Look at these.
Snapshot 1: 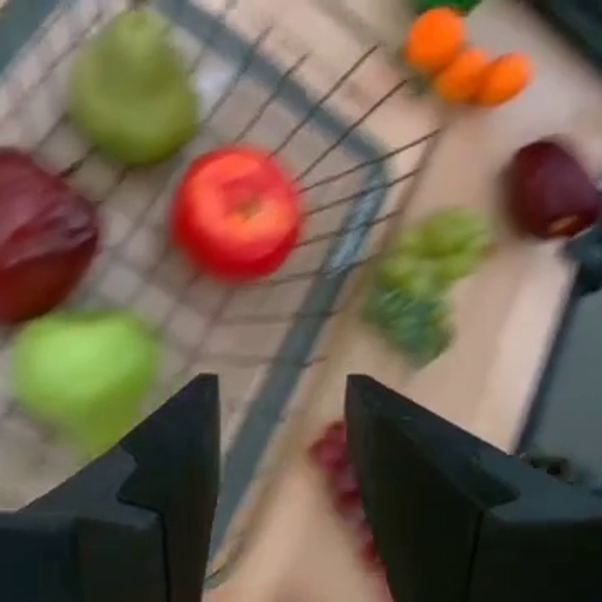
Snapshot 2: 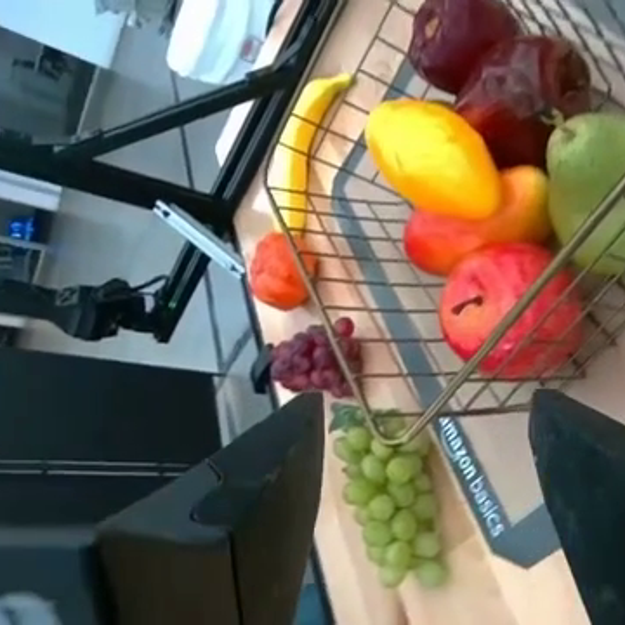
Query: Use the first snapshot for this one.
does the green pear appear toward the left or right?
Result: left
